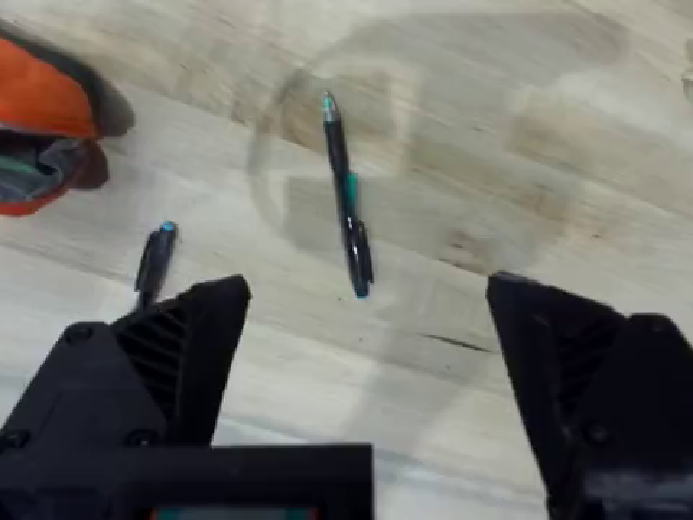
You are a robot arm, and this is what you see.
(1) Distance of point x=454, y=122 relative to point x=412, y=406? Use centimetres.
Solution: 22.4 cm
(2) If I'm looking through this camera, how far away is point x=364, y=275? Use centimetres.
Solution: 37.9 cm
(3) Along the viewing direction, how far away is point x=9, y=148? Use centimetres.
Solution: 32.7 cm
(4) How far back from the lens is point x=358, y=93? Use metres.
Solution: 0.346 m
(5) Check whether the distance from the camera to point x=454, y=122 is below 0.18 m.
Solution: No
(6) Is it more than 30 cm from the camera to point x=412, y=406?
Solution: Yes
